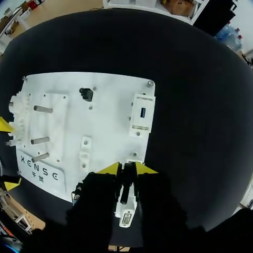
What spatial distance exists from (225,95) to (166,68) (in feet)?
0.510

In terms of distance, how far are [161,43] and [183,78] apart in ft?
0.280

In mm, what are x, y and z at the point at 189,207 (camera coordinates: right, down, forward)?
(141, 188, 176)

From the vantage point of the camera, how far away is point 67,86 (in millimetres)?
167

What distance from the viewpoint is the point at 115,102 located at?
166mm

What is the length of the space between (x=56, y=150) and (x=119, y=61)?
0.190 metres

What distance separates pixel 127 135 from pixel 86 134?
6.4 centimetres

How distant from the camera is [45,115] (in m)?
0.163

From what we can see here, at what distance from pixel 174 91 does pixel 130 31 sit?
0.154m

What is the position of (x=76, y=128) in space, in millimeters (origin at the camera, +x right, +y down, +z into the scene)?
(-80, 4, 168)

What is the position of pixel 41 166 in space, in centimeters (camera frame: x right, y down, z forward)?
(-17.4, 8.3, 16.8)

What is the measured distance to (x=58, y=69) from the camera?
0.171 meters

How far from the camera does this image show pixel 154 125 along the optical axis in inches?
6.80

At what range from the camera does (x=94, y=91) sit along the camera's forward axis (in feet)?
0.543

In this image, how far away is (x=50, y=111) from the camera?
0.512 ft

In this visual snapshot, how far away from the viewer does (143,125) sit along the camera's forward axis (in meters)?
0.145

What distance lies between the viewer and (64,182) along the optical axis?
169 millimetres

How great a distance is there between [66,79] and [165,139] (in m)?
0.201
